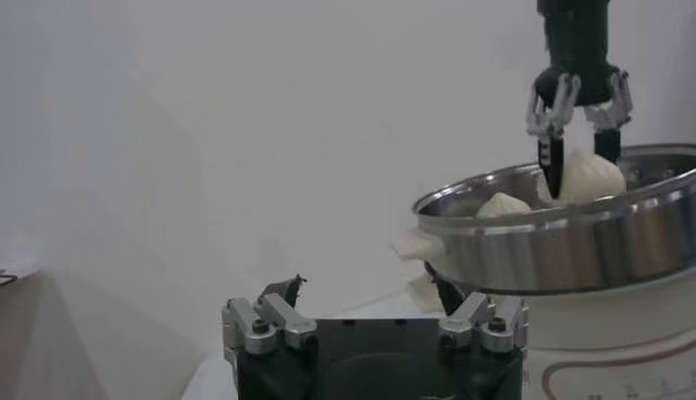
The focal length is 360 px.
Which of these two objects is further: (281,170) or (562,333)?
(281,170)

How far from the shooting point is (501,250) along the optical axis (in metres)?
0.302

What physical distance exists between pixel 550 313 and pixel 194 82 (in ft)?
2.030

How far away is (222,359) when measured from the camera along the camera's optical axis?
0.659 meters

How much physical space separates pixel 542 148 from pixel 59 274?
29.57 inches

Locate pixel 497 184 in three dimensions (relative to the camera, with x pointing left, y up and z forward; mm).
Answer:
(-211, 31, 506)

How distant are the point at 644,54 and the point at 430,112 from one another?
53.6 centimetres

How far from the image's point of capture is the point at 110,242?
618mm

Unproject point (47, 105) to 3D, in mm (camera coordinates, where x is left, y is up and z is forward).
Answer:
(489, 162, 577)

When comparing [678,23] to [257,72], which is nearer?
[257,72]

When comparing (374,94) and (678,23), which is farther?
(678,23)

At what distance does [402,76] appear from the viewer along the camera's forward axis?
0.688 m

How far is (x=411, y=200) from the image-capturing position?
71.4 cm

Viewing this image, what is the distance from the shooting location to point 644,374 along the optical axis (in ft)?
0.890

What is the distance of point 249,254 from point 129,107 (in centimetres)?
32.4

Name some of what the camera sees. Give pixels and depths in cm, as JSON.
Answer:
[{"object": "steamer", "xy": [609, 235], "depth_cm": 26.6}]

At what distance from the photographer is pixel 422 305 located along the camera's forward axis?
377 millimetres

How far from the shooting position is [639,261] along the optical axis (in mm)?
264
